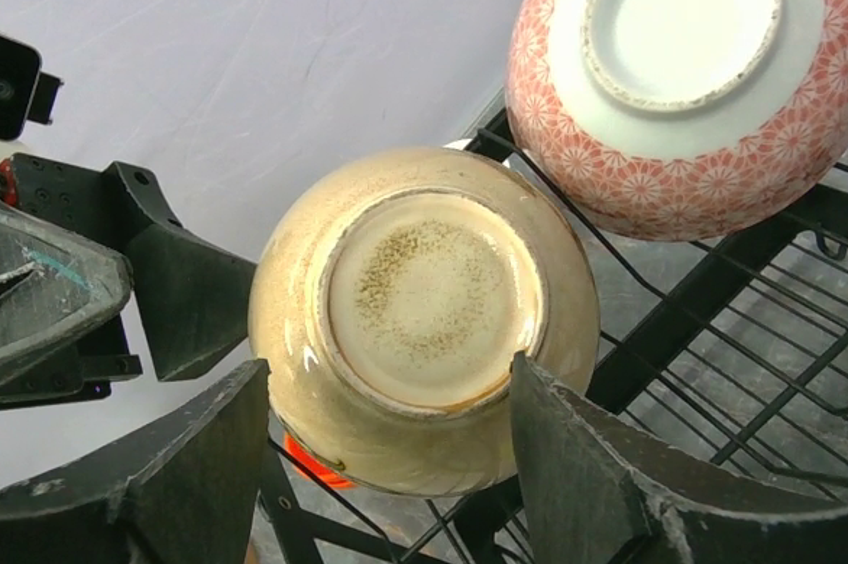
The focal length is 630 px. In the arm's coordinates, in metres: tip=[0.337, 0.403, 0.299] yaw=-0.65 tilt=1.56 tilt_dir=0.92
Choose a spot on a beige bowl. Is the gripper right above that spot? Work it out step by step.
Beige bowl: pixel (426, 278)
Where the gripper would land: (407, 386)
Offset right in the image ≈ 0.012 m
Offset up in the image ≈ 0.024 m
Image right, in the arm's axes = (cos(yaw), sin(yaw)) = (cos(-0.65), sin(-0.65)) = (0.796, -0.605)
Image up, in the arm's axes = (-sin(yaw), cos(yaw)) = (0.605, 0.796)
Move = offset right × image right + offset up × image up = 0.012 × (0.796, -0.605) + 0.024 × (0.605, 0.796) = (0.024, 0.012) m
Goal = tip + move = (0.337, 0.403) + (0.024, 0.012) = (0.361, 0.415) m
Distance to move = √(0.024² + 0.012²) = 0.027 m
Lined up (within 0.02 m)? 0.027 ≥ 0.02, so no
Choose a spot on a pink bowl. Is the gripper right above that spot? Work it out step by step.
Pink bowl: pixel (693, 57)
Where the gripper would land: (407, 386)
Offset right in the image ≈ 0.089 m
Offset up in the image ≈ 0.069 m
Image right, in the arm's axes = (cos(yaw), sin(yaw)) = (cos(-0.65), sin(-0.65)) = (0.796, -0.605)
Image up, in the arm's axes = (-sin(yaw), cos(yaw)) = (0.605, 0.796)
Move = offset right × image right + offset up × image up = 0.089 × (0.796, -0.605) + 0.069 × (0.605, 0.796) = (0.113, 0.001) m
Goal = tip + move = (0.337, 0.403) + (0.113, 0.001) = (0.450, 0.404) m
Distance to move = √(0.113² + 0.001²) = 0.113 m
Lined up (within 0.02 m)? 0.113 ≥ 0.02, so no
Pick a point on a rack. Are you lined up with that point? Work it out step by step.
Rack: pixel (809, 305)
Where the gripper would land: (407, 386)
Offset right in the image ≈ 0.110 m
Offset up in the image ≈ 0.146 m
Image right, in the arm's axes = (cos(yaw), sin(yaw)) = (cos(-0.65), sin(-0.65)) = (0.796, -0.605)
Image up, in the arm's axes = (-sin(yaw), cos(yaw)) = (0.605, 0.796)
Move = offset right × image right + offset up × image up = 0.110 × (0.796, -0.605) + 0.146 × (0.605, 0.796) = (0.176, 0.050) m
Goal = tip + move = (0.337, 0.403) + (0.176, 0.050) = (0.513, 0.453) m
Distance to move = √(0.176² + 0.050²) = 0.183 m
Lined up (within 0.02 m)? 0.183 ≥ 0.02, so no
